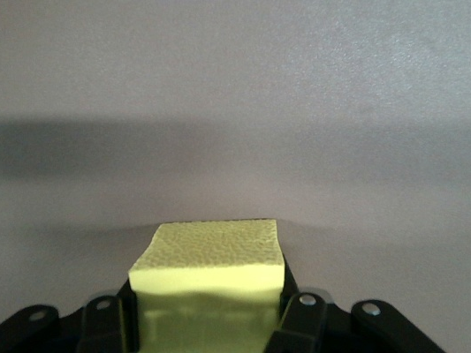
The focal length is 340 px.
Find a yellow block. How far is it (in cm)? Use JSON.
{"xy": [206, 281], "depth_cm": 12.5}
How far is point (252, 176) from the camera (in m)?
0.175
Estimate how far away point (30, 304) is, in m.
0.183
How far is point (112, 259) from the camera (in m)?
0.180
